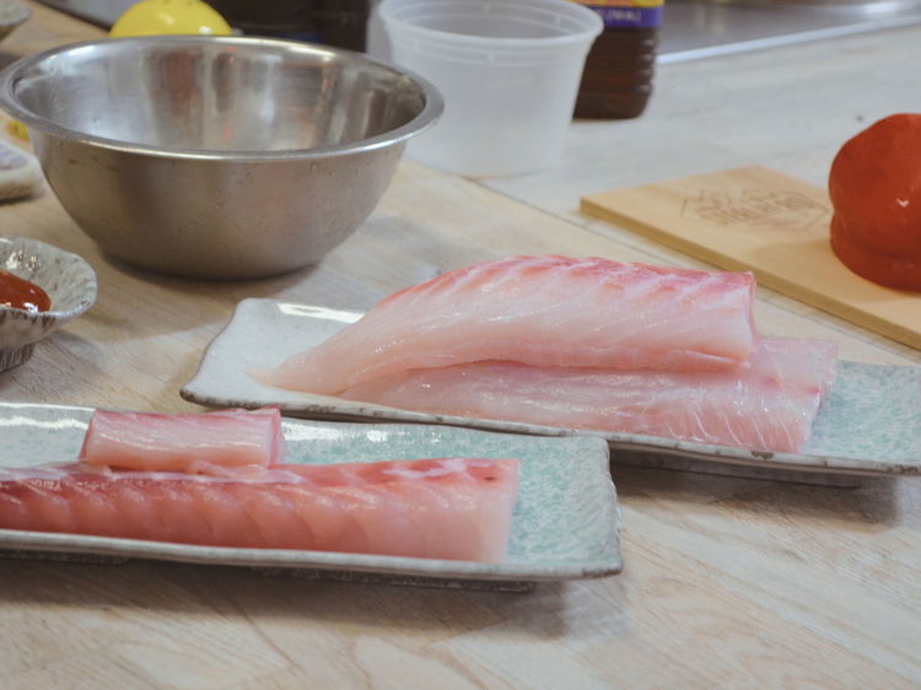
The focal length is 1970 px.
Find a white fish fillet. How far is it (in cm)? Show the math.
Pixel: (538, 323)
Edges: (254, 375), (748, 305)
Size in pixels = sqrt((748 - 254)**2 + (375 - 305)**2) = 499 px
Real size ~ 20.0 cm
Distance from the camera = focal length * real size / size in pixels = 1970 * 20.0 / 499 = 79.0 cm
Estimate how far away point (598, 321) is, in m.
0.785
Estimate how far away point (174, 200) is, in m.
0.872
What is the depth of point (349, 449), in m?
0.750
